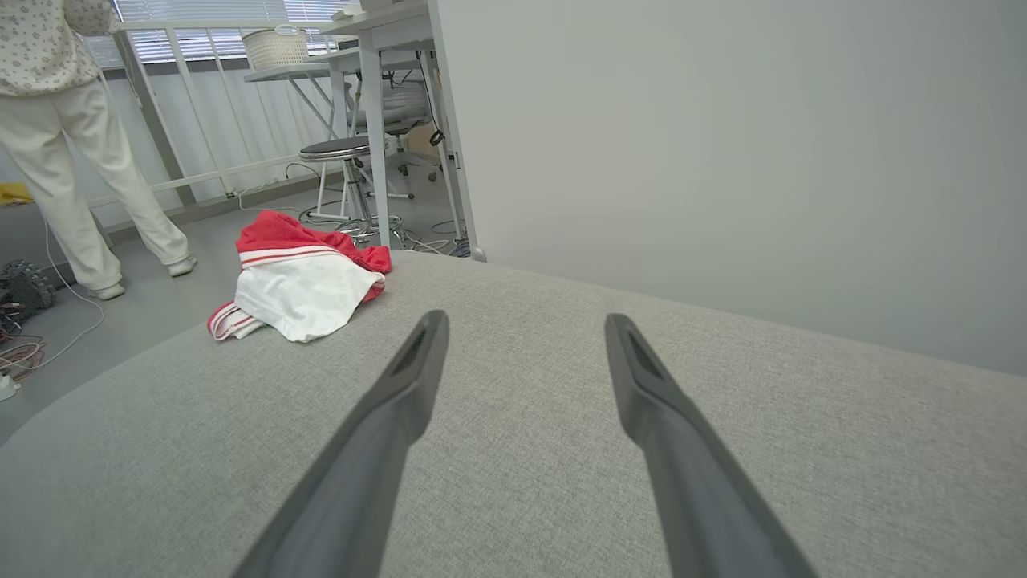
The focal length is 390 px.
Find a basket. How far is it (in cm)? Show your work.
Position in the image: (278, 49)
Endpoints: (245, 52), (306, 41)
Apparent span = √((306 - 245)² + (52 - 41)²) = 62 px
True span ≈ 28.0 cm
Distance from the camera = focal length × true span / apparent span = 390 × 28.0 / 62 = 176.1 cm
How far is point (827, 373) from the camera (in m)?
0.284
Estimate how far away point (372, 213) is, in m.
1.895
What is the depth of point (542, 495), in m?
0.218
